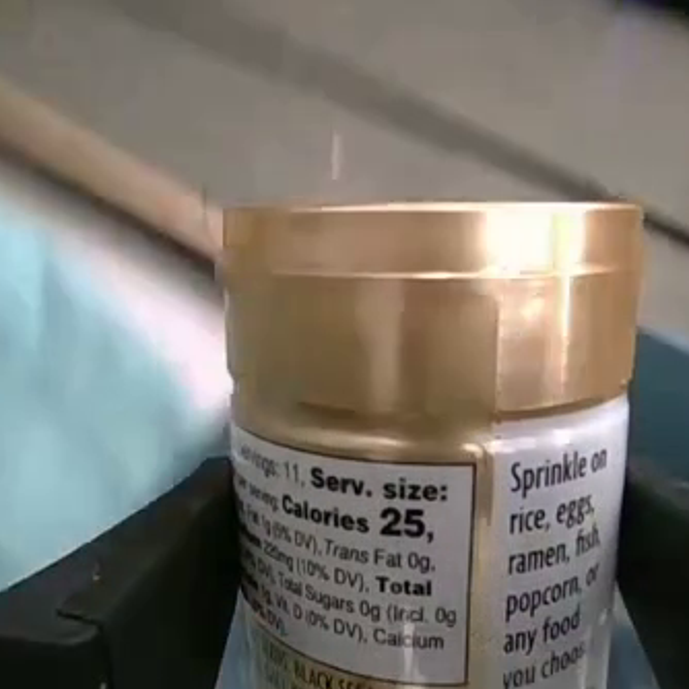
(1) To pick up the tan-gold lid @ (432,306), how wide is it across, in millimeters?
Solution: 24 millimeters
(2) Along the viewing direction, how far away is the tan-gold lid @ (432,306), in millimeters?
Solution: 75 millimeters
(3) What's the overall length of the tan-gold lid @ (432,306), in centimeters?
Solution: 5.3 centimeters
